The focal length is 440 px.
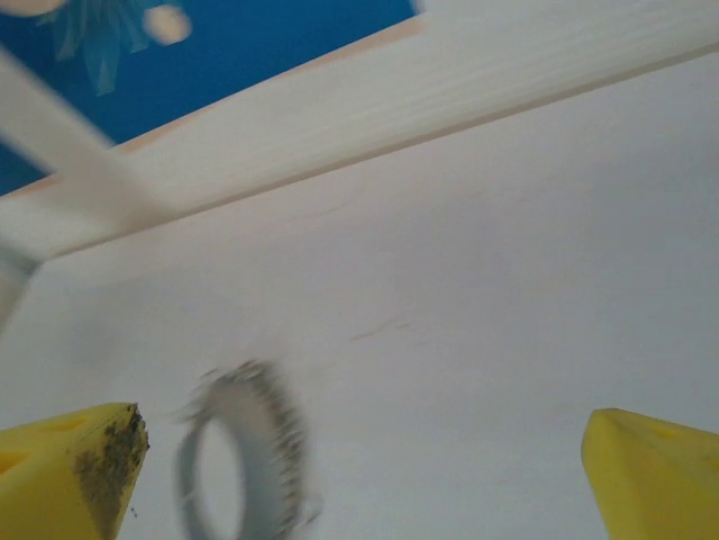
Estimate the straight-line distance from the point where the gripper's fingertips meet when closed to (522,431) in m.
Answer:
0.25

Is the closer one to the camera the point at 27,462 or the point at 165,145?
the point at 27,462

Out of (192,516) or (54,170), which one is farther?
(54,170)

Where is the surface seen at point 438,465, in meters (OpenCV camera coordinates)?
(0.058, 0.139, 0.313)

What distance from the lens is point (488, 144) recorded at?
1.487 feet

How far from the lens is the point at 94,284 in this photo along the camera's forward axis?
0.66 meters

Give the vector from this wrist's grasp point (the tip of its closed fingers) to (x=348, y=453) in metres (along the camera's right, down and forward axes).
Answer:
(-0.008, 0.111, 0.252)

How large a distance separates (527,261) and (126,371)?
0.46 meters

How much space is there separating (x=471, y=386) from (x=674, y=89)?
321 millimetres

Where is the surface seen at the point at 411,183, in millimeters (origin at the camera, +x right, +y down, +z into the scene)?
(58, -92, 472)

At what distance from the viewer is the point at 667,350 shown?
28.9 cm

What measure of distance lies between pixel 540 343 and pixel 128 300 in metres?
0.52

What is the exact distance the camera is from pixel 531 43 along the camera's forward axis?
1.350ft

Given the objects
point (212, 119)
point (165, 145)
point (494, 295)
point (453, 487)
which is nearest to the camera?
point (453, 487)

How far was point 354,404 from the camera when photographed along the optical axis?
36.7 cm

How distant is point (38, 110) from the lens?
0.53m

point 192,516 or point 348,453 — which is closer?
point 348,453

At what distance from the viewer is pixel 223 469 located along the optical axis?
1.275 feet

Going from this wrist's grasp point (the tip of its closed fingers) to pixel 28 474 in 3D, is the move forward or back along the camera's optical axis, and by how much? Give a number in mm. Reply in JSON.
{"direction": "back", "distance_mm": 30}

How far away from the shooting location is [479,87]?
454 mm

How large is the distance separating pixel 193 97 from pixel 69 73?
13.5 cm

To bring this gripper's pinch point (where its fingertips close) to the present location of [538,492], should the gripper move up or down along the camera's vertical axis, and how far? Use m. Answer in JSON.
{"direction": "down", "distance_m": 0.108}

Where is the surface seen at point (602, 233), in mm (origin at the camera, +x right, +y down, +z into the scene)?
(196, -29, 351)

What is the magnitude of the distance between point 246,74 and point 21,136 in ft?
1.09

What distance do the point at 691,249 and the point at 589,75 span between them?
21.4 centimetres

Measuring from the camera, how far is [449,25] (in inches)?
15.95

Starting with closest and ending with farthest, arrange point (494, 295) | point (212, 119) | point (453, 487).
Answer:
point (453, 487) < point (494, 295) < point (212, 119)
